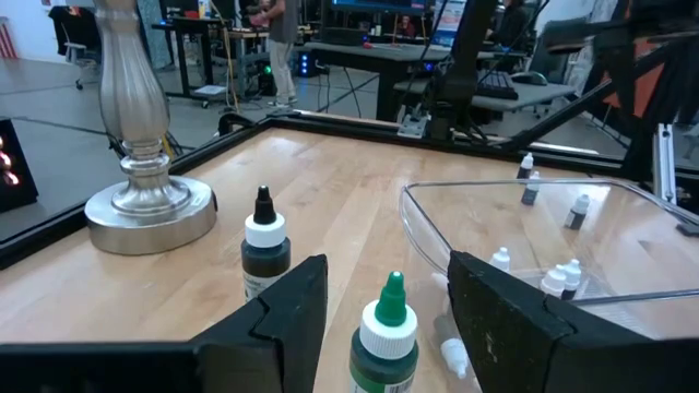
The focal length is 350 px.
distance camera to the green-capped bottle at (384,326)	0.162 metres
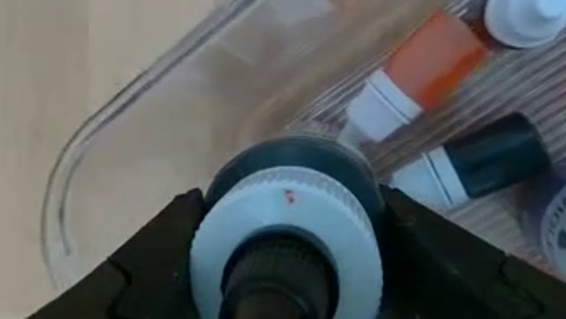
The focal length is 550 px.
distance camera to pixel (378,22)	0.176 metres
